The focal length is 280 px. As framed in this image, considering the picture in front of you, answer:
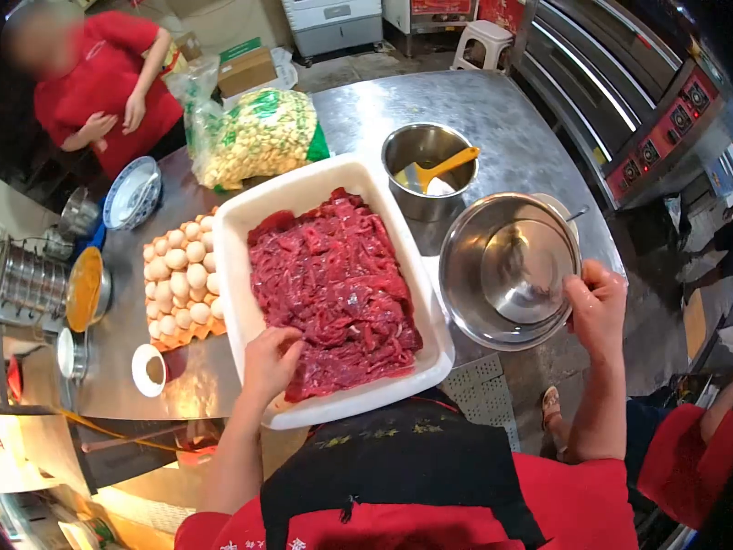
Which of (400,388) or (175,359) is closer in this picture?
(400,388)

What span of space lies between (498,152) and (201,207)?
0.764 meters

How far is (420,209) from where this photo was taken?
56.0 cm

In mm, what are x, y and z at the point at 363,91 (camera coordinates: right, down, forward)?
(-1, -521, 679)

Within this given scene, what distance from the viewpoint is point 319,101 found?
68.8 centimetres

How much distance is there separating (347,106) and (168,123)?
2.324ft

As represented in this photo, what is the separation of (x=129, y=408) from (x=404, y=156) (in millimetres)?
931

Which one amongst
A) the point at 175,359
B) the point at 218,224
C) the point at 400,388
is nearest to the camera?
the point at 400,388

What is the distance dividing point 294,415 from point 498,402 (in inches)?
42.73

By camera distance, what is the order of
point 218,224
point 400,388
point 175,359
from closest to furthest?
point 400,388
point 218,224
point 175,359

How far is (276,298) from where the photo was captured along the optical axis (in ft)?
1.621

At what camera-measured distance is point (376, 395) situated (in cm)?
36.3

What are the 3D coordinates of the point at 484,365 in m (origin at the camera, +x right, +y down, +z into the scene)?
(0.529, 0.400, 1.135)

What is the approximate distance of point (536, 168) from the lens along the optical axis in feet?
1.893

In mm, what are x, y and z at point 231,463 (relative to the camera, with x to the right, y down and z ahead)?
(-176, 254, 283)

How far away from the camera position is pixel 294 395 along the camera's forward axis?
0.431 metres

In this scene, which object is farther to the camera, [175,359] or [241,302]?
[175,359]

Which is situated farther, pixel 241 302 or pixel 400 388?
pixel 241 302

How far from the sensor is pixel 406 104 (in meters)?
0.650

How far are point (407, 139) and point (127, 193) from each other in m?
0.850

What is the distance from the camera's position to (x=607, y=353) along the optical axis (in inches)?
7.69

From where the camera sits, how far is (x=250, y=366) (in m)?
0.347

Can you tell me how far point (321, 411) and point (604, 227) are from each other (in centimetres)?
74.6
